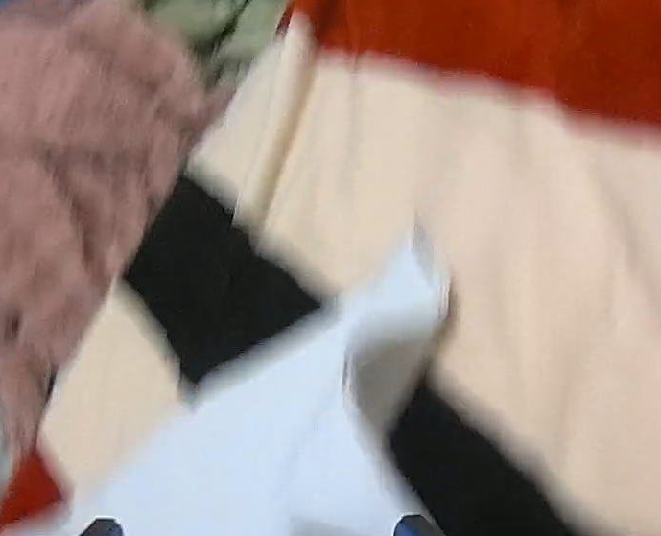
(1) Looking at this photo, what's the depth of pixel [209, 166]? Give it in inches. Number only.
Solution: 16.8
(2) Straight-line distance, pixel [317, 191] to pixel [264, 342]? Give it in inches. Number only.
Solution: 3.1
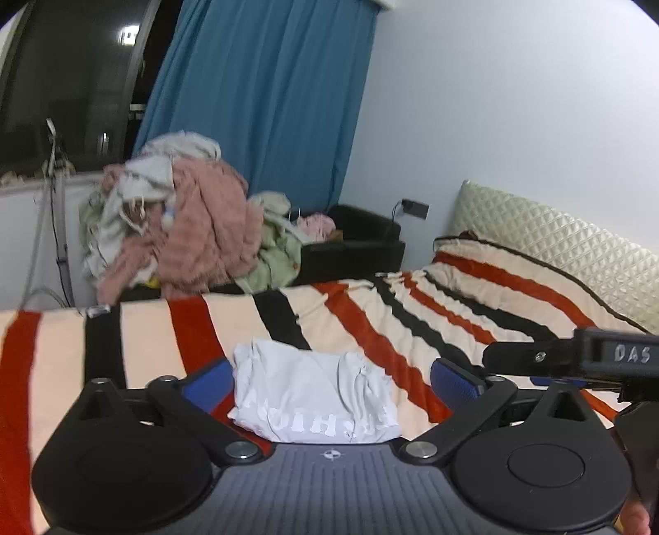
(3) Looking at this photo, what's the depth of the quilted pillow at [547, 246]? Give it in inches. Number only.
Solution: 43.2
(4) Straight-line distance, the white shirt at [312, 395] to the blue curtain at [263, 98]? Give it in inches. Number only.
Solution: 69.7
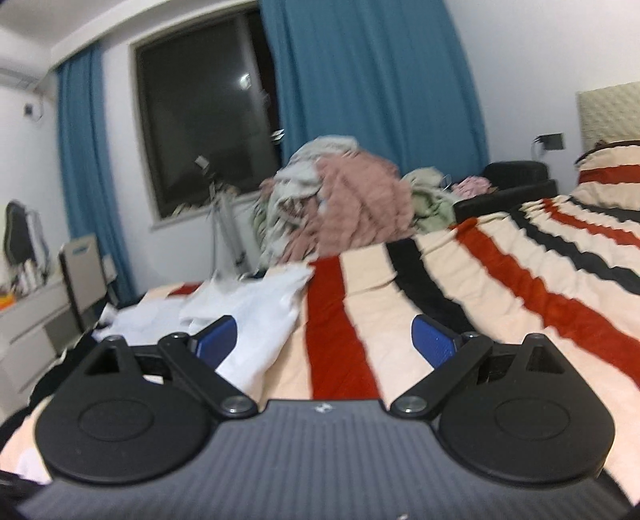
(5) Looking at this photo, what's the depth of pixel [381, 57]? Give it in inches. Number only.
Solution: 64.3
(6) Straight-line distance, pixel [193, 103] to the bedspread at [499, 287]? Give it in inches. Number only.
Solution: 82.8
